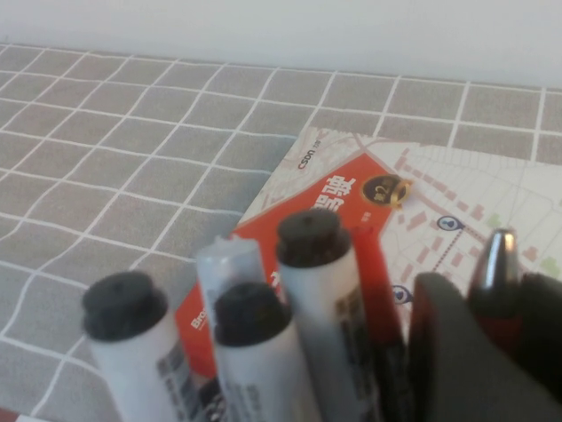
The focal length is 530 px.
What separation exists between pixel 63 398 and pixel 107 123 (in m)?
0.24

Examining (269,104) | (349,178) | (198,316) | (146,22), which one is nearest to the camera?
(198,316)

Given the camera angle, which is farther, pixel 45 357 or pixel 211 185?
pixel 211 185

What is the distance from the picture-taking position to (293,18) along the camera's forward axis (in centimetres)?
42.5

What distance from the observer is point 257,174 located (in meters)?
0.35

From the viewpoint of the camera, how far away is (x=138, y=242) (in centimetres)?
32.3

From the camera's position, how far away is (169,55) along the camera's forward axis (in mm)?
504

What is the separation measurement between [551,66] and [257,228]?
23.9cm

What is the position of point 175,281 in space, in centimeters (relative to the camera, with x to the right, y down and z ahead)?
(-5.8, 3.9, 29.6)

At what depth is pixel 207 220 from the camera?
0.33 meters

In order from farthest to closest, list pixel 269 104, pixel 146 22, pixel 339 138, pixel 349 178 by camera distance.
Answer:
pixel 146 22 > pixel 269 104 > pixel 339 138 > pixel 349 178

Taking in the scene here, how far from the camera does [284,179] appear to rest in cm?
32.4

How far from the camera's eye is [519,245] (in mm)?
262

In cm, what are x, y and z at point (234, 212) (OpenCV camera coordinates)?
(-2.8, 0.1, 33.0)

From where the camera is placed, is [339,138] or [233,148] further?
[233,148]

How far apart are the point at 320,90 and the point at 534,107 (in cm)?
15.1

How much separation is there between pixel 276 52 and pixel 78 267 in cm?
24.6

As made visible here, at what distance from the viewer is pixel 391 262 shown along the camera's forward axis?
0.27 m

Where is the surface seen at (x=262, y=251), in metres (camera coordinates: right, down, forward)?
(-0.010, 0.022, 0.282)

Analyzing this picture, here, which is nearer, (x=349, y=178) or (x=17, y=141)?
(x=349, y=178)

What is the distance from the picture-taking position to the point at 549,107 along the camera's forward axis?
1.181 ft

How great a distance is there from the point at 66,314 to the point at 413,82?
0.29m

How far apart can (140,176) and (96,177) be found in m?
0.03
